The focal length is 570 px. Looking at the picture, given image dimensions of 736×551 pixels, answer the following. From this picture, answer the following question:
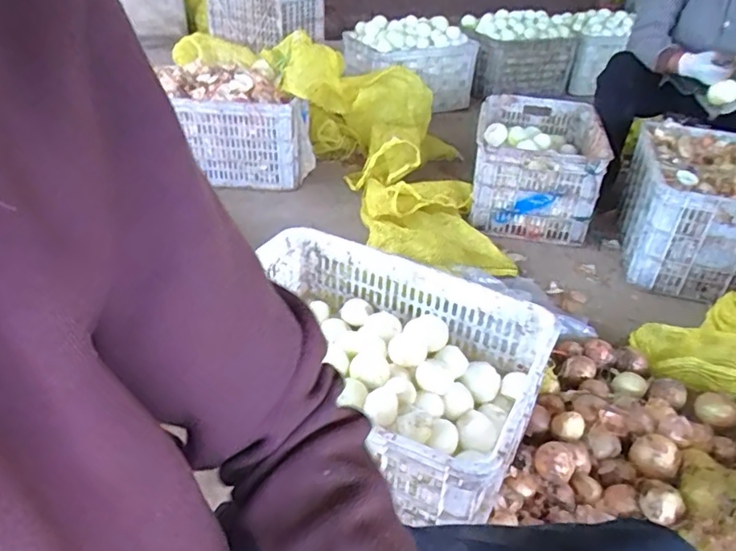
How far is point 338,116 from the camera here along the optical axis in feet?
6.384

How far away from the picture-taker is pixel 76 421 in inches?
6.44

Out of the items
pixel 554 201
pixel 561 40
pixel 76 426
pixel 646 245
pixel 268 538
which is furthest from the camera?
pixel 561 40

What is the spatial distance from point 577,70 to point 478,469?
7.560ft

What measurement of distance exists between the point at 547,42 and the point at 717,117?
1084 mm

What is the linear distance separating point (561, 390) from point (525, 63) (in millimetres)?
1801

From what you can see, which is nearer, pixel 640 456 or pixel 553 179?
pixel 640 456

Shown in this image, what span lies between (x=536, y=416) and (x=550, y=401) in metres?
0.053

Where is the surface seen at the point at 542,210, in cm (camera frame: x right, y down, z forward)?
(46.8, -17.5, 150.9)

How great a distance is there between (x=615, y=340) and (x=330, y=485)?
3.624 feet

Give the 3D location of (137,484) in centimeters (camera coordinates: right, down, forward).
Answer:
(-7.5, 6.8, 18.8)

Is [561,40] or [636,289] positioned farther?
[561,40]

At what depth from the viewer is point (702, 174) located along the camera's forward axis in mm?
1282

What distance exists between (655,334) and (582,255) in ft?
1.242

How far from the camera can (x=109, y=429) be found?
0.570 feet

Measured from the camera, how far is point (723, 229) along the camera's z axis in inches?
47.90

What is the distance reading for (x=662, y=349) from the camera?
3.728ft

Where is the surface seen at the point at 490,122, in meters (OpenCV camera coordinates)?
(0.397, -0.496, 1.832)

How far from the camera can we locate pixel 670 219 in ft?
4.134

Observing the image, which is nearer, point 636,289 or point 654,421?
point 654,421

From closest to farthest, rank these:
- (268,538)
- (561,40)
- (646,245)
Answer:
(268,538) < (646,245) < (561,40)

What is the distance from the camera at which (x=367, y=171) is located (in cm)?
178.4

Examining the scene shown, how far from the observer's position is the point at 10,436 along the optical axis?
0.148 meters
